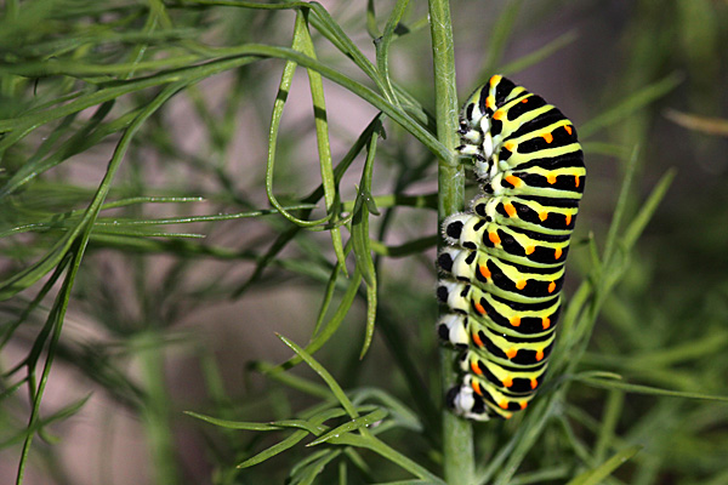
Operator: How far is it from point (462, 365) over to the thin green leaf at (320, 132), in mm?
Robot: Just about 38 mm.
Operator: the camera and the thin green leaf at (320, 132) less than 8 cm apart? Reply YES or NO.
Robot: NO.
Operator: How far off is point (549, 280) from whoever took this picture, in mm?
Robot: Maybe 125 mm.
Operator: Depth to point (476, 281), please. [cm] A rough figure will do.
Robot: Point (476, 281) sits about 13 cm away.
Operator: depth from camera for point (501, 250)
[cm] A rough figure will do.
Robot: About 12 cm from the camera.
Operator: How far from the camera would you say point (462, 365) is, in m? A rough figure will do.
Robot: It's about 0.13 m away.
